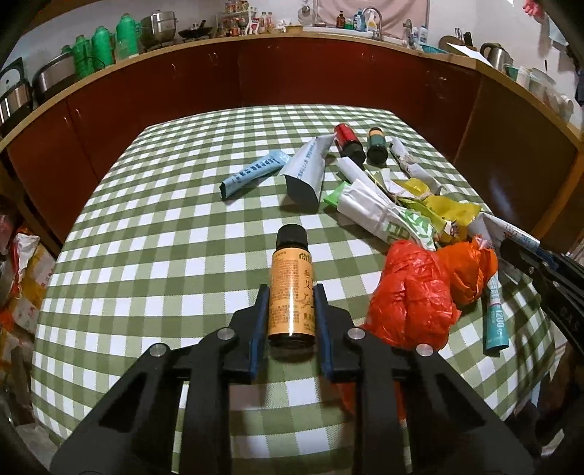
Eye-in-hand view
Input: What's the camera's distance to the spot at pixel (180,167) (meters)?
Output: roughly 0.228 meters
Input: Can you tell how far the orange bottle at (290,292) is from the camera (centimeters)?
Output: roughly 10.8 centimeters
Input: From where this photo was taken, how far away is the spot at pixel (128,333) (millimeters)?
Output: roughly 107 millimeters
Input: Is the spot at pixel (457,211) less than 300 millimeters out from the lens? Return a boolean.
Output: true
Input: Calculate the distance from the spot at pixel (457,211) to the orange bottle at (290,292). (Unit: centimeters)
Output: roughly 14.2 centimeters
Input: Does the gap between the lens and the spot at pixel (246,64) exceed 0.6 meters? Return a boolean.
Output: true
